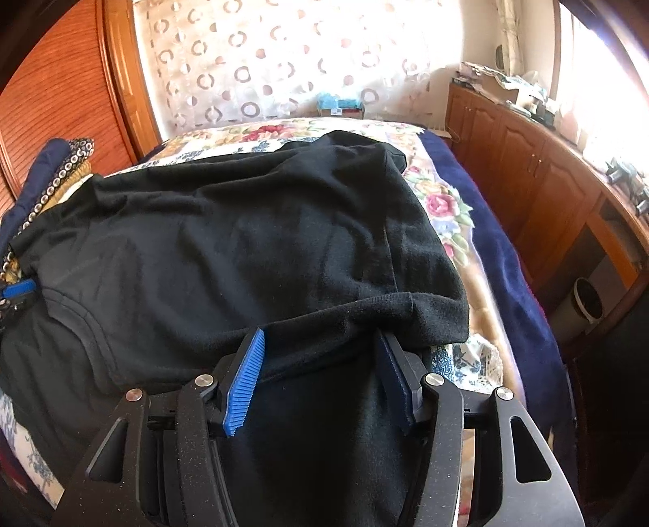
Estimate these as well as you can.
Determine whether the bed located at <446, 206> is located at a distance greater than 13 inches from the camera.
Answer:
yes
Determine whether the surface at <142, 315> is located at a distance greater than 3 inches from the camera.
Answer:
yes
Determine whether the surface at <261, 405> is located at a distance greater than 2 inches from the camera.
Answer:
yes
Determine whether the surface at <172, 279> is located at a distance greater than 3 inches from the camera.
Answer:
yes
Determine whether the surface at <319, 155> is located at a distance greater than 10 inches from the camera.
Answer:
no
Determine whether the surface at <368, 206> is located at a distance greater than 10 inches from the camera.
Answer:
no
